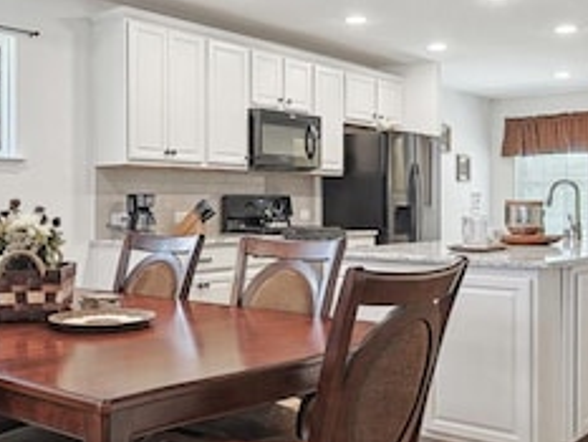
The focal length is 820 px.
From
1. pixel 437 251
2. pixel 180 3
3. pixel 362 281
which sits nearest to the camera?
pixel 362 281

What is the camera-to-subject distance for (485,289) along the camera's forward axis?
3.27 metres

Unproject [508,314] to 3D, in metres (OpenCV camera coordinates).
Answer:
(0.83, 0.36, 3.19)

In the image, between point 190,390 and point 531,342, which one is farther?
point 531,342

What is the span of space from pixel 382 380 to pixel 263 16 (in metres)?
3.96

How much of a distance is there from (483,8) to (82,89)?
8.14ft

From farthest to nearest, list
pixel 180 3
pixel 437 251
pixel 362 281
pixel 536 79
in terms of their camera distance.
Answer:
pixel 536 79, pixel 180 3, pixel 437 251, pixel 362 281

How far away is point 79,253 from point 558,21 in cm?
342

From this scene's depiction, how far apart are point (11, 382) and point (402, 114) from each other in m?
5.65

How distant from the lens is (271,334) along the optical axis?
2.12 meters

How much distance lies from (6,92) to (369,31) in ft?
8.33

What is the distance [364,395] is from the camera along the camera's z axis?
1.63m

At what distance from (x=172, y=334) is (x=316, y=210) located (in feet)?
14.4

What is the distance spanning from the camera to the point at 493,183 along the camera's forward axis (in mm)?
9554

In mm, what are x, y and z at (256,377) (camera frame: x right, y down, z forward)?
(-79, 324, 1698)

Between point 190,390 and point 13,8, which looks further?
point 13,8

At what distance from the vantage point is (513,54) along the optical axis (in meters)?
6.59

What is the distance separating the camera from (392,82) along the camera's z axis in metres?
6.70

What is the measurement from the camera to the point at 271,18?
210 inches

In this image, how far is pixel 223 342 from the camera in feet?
6.57

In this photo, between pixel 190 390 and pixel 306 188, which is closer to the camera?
pixel 190 390

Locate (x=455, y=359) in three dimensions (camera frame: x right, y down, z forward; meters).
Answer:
(0.66, 0.57, 3.36)

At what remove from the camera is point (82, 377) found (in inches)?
63.5
